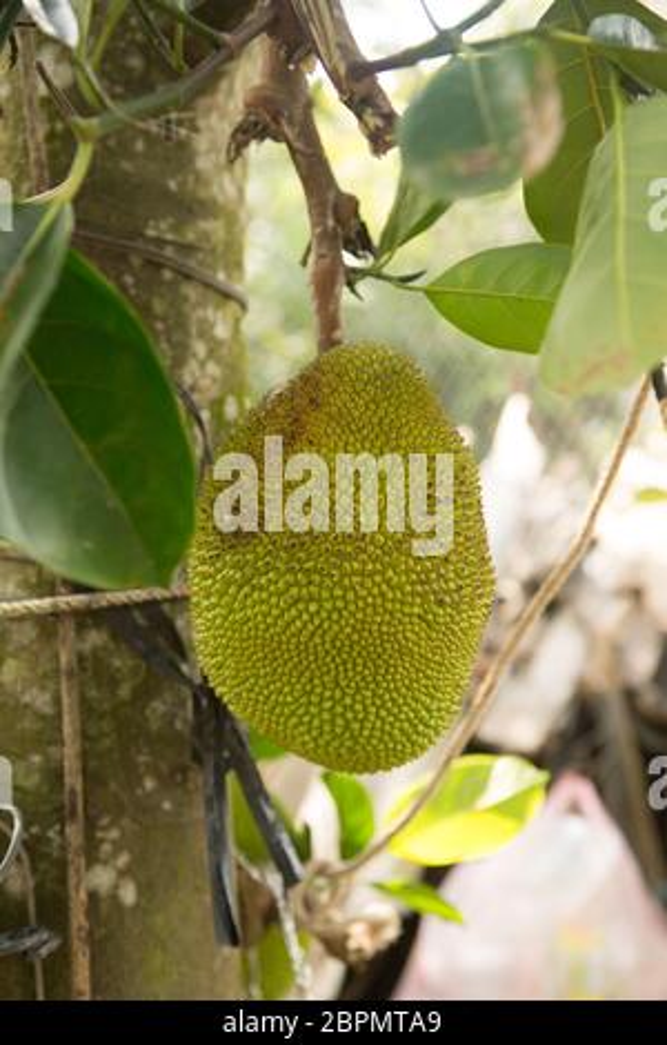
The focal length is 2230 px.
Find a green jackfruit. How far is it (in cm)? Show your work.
Pixel: (336, 590)
Edge pixels: (332, 768), (359, 345)
Span in the image = √((359 - 332)² + (768 - 345)²) = 424 px
Real span ≈ 31.3 cm
Distance from the camera = focal length · real span / span in the image = 2230 · 31.3 / 424 = 164.6 cm
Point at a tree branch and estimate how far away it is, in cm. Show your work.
Pixel: (314, 176)
Edge pixels: (265, 41), (339, 343)
Span in the image = √((339 - 265)² + (343 - 41)²) = 311 px
Real span ≈ 24.6 cm
Distance from the camera = focal length · real span / span in the image = 2230 · 24.6 / 311 = 176.4 cm
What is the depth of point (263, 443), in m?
1.671
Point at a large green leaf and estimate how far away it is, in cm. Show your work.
Pixel: (483, 121)
Edge pixels: (412, 178), (552, 63)
Span in the image = √((552 - 412)² + (178 - 63)²) = 181 px
Real span ≈ 10.2 cm
Distance from the camera = focal length · real span / span in the image = 2230 · 10.2 / 181 = 125.7 cm
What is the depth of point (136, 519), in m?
1.320
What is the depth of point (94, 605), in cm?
177.9
